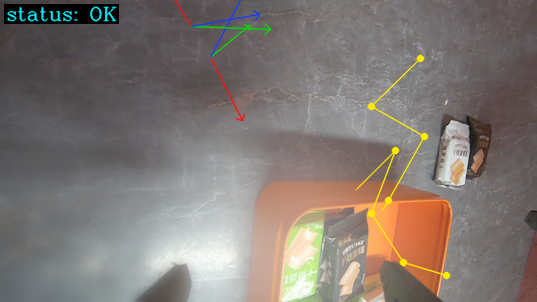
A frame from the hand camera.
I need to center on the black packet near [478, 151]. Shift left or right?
Should be right.

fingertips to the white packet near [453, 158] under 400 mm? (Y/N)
Y

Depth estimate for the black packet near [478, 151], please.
It's 293 mm away.

